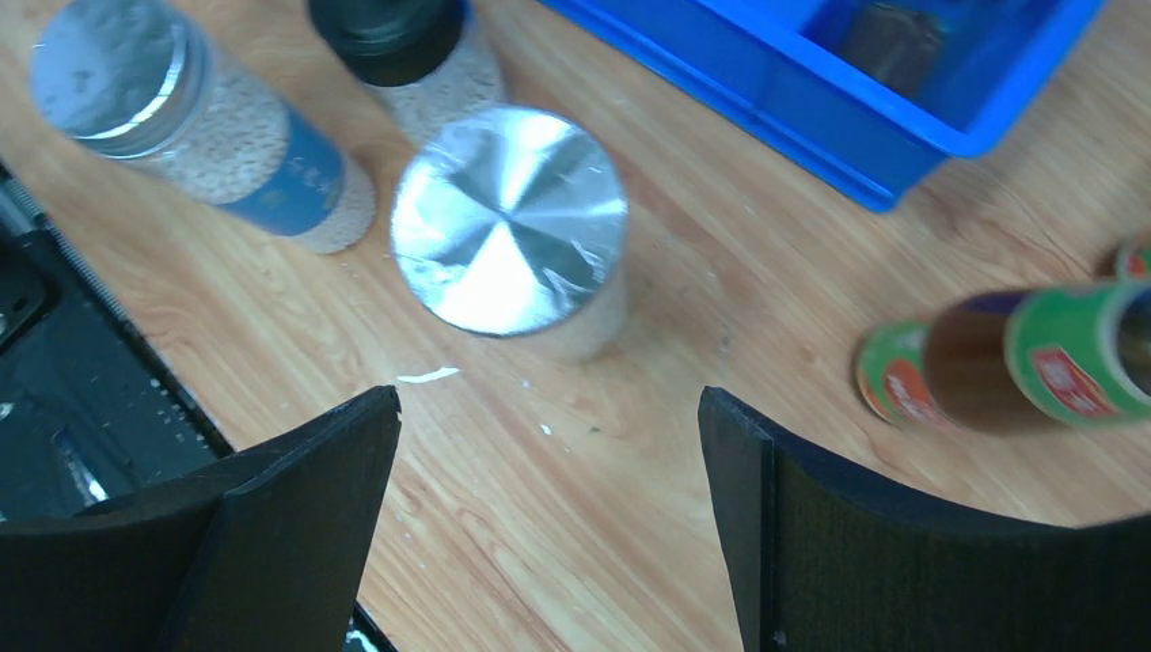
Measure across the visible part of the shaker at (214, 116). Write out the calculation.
Actual size ≈ 5.3 cm
Opposite edges: (173, 185), (243, 68)
Size in the image = √((243 − 173)² + (185 − 68)²) = 136 px
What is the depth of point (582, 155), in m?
0.16
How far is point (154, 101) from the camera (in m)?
0.19
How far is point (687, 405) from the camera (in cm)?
30.2
